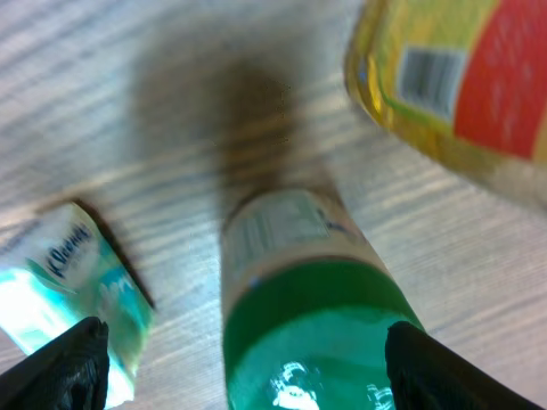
Q1. Which edge of the photo, left or right, is the packet located at column 55, row 279 farther from?
A1. right

Q2. For someone facing the lens head-on, which arm, left or right, could reach the packet located at column 55, row 279 without crossing their body?
A2. right

